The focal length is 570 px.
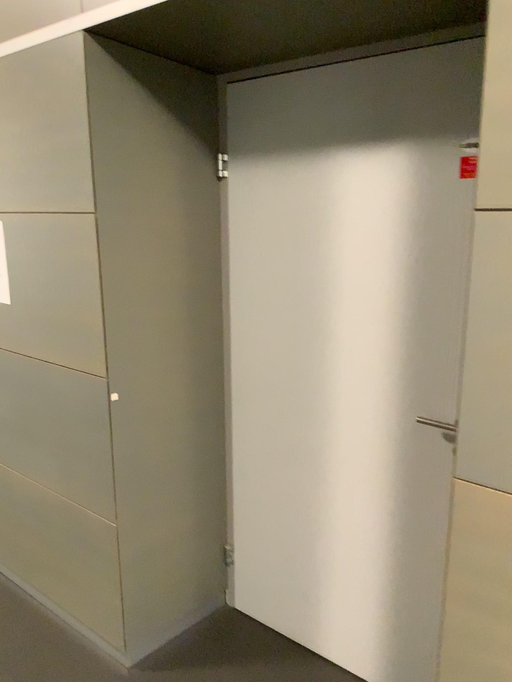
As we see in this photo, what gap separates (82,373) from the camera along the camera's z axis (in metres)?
1.87

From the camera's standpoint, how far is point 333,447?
1877mm

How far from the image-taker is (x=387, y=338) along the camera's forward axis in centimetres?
169

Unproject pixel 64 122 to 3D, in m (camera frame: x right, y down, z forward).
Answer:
(-0.57, -0.63, 1.69)

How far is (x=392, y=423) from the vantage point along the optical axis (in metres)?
1.73

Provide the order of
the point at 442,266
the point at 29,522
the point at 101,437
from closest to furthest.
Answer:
the point at 442,266 < the point at 101,437 < the point at 29,522

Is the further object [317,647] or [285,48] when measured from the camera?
[317,647]

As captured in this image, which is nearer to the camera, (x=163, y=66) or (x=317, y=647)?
(x=163, y=66)

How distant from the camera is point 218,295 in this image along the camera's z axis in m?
2.06

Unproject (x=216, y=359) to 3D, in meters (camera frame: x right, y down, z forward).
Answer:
(-0.14, 0.10, 2.10)

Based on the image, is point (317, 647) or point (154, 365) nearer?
point (154, 365)

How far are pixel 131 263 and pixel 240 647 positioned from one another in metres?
1.48

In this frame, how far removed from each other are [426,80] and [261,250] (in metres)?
0.73

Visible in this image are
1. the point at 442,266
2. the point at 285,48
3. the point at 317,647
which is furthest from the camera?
the point at 317,647

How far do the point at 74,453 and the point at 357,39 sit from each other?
160cm

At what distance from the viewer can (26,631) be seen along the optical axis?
2.20 m

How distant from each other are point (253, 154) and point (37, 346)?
1009mm

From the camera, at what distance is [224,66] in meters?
1.80

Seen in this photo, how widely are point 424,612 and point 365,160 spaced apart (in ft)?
4.67

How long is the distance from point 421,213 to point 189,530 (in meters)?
1.42

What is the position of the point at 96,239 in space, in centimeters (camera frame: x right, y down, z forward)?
(-48, -28, 171)

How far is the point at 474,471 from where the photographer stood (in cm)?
107

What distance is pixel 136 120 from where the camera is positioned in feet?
5.61
